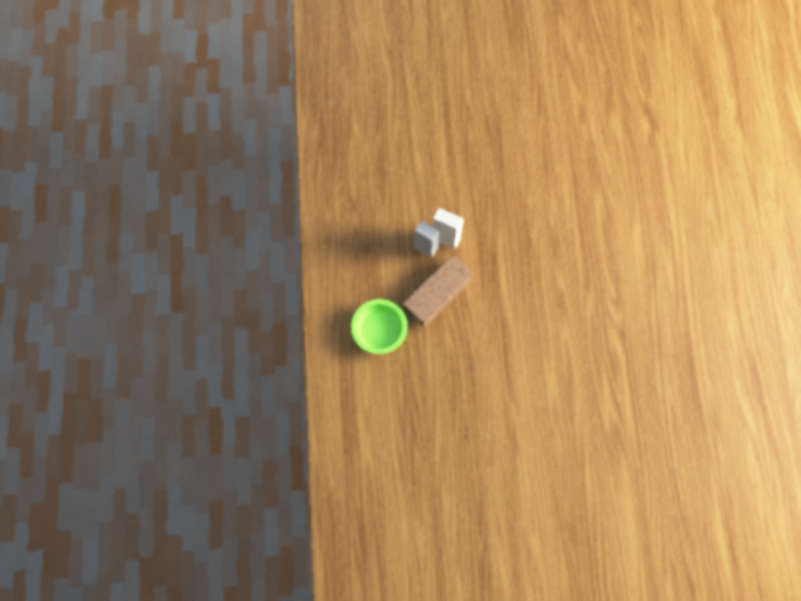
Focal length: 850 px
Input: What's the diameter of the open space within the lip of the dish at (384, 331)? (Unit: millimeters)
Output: 53 mm
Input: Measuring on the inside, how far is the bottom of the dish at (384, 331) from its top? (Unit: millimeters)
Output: 13 mm
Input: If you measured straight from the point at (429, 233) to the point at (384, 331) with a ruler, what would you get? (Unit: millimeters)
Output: 122 mm
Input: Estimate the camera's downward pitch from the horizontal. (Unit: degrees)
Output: 74 degrees
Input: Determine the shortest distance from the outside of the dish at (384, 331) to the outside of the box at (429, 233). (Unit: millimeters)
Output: 75 mm
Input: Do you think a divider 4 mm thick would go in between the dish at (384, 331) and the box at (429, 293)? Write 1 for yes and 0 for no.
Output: 1
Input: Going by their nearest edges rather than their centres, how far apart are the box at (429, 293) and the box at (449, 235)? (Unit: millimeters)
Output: 13 mm
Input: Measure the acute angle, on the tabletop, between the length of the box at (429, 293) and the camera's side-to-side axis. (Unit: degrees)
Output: 46 degrees
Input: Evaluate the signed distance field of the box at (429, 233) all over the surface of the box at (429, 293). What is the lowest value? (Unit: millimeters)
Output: 20 mm
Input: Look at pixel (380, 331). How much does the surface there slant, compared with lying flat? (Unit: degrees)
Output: 0 degrees
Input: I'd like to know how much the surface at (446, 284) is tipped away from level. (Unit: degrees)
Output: 1 degree
